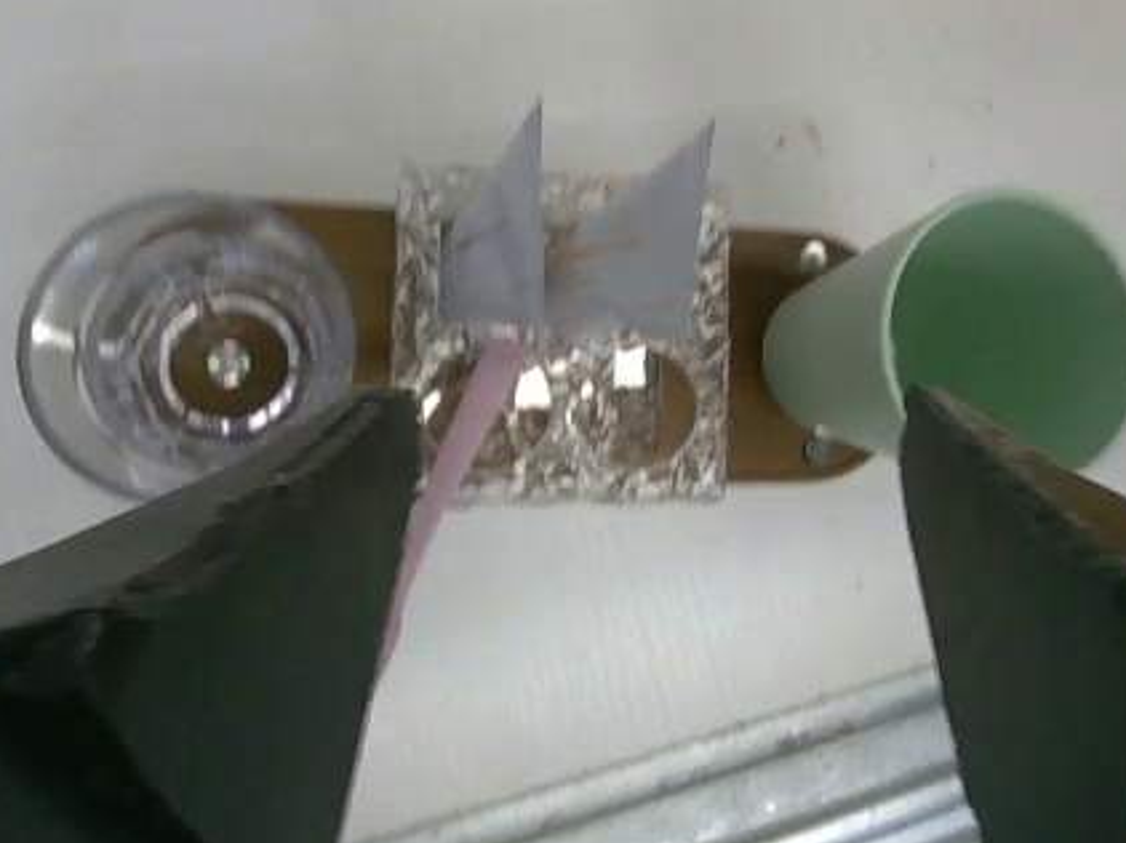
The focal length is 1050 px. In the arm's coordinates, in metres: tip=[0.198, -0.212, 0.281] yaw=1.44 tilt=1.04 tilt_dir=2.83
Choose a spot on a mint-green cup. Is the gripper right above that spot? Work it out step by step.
Mint-green cup: pixel (999, 302)
Going straight down, the gripper lands at: (492, 418)
Gap right in the image ≈ 0.171 m
Gap up in the image ≈ 0.041 m
Image right, in the arm's axes = (cos(yaw), sin(yaw)) = (cos(1.44), sin(1.44)) = (0.130, 0.991)
Image up, in the arm's axes = (-sin(yaw), cos(yaw)) = (-0.991, 0.130)
Move = gap right · image right + gap up · image up = 0.171 · (0.130, 0.991) + 0.041 · (-0.991, 0.130) = (-0.018, 0.175) m
Goal = tip + move = (0.198, -0.212) + (-0.018, 0.175) = (0.180, -0.037) m
Length of the move = √((-0.018)² + 0.175²) = 0.176 m
Lined up (within 0.02 m)? 0.176 ≥ 0.02, so no
